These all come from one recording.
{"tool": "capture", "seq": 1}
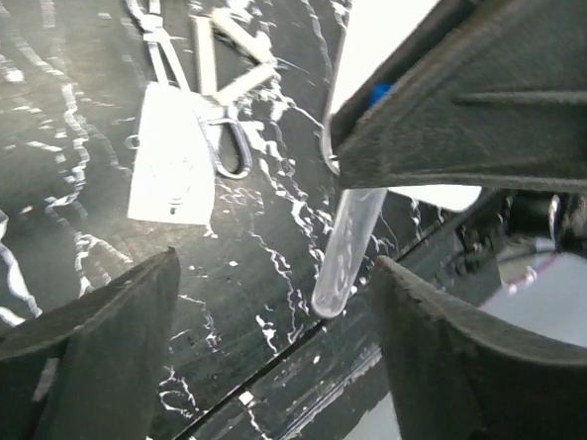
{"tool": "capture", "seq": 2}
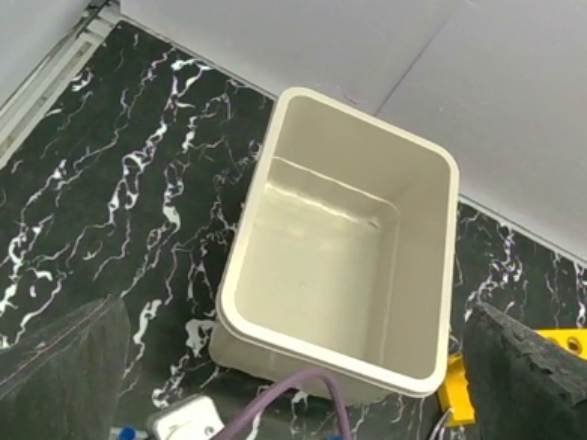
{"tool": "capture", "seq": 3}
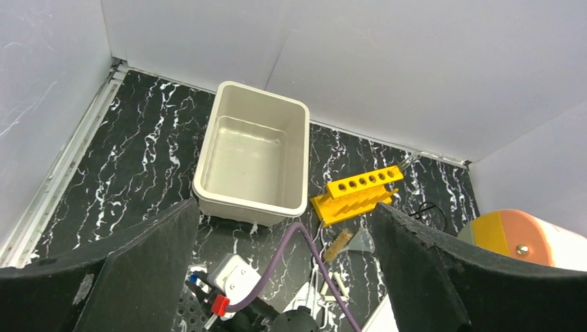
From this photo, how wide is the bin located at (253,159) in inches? 8.4 in
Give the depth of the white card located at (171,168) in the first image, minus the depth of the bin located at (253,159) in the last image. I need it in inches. -17.3 in
